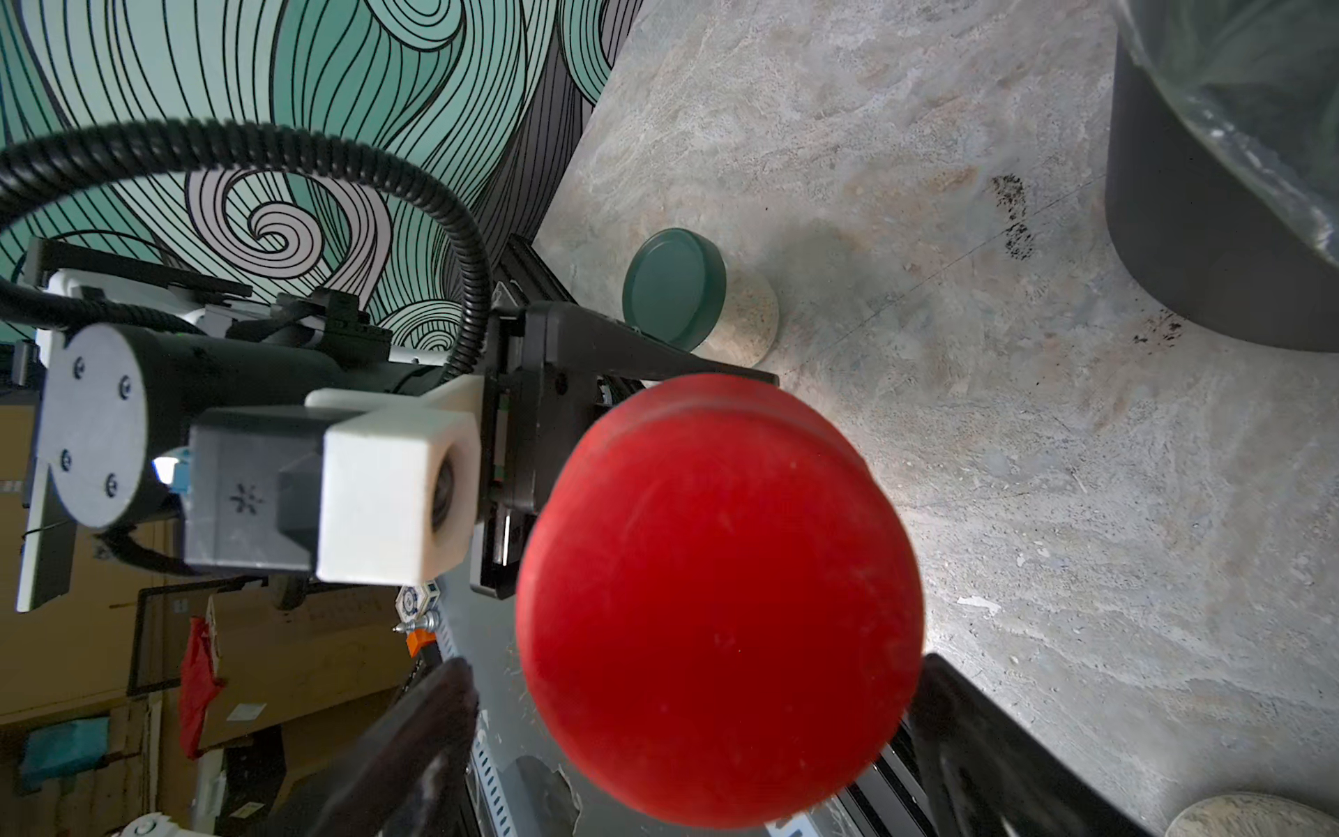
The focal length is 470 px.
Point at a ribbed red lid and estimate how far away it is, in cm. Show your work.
Location: (718, 601)
Edges: (541, 716), (886, 497)
Span in the image = √((886 − 541)² + (716 − 497)²) = 409 px
Actual span ≈ 6.0 cm
Distance = focal length × actual span / span in the image = 470 × 6.0 / 409 = 6.9 cm
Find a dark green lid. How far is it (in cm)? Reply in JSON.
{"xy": [674, 285], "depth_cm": 32.5}
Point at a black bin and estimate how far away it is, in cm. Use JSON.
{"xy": [1216, 254], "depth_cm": 18.4}
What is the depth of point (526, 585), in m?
0.070
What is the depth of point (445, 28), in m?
0.492
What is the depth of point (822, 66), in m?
0.396
